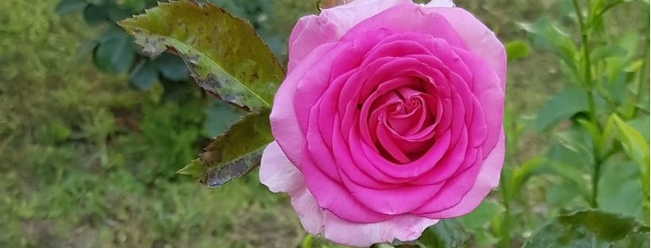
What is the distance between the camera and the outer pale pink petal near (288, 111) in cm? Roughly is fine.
roughly 50 cm

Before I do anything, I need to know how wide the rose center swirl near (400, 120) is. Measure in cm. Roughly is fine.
roughly 3 cm

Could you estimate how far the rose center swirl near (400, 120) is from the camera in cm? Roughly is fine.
roughly 51 cm

